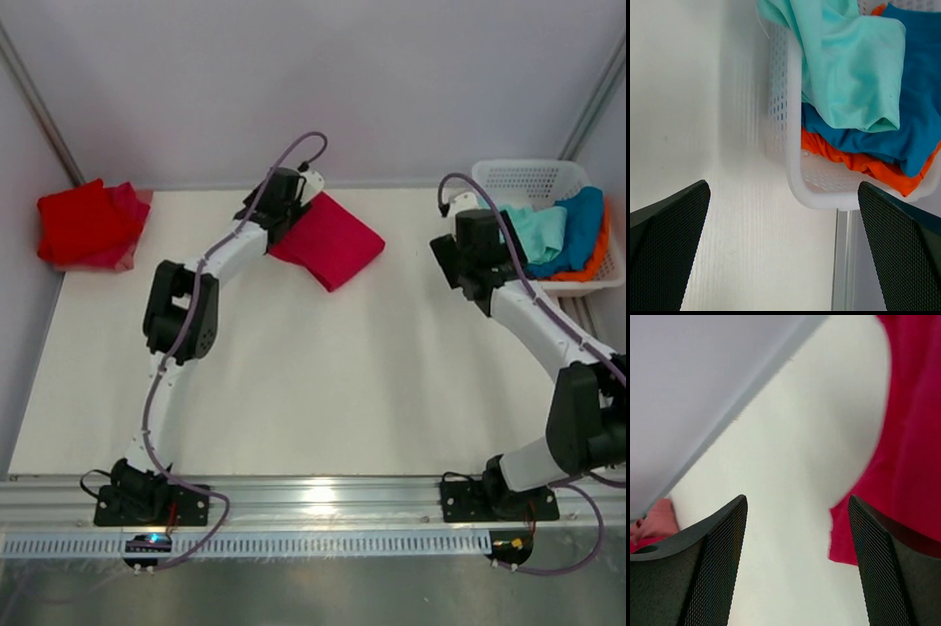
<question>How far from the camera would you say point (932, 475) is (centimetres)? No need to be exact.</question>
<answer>Close to 15 centimeters.</answer>
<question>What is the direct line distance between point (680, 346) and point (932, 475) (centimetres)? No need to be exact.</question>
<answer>roughly 22 centimeters</answer>
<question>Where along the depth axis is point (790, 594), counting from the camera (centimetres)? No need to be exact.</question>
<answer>Around 26 centimeters.</answer>
